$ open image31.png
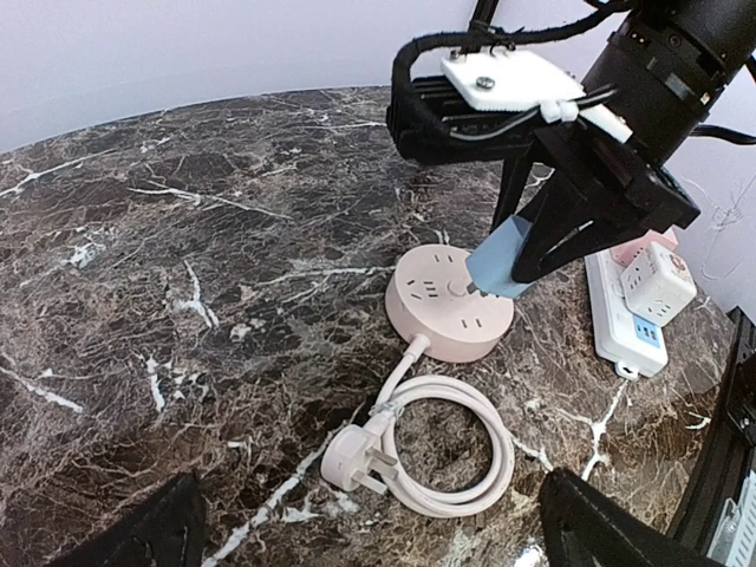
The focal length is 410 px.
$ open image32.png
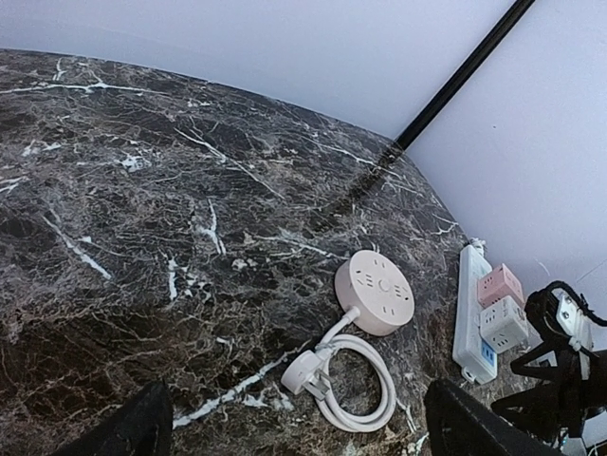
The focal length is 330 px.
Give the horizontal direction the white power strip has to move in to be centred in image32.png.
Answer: left
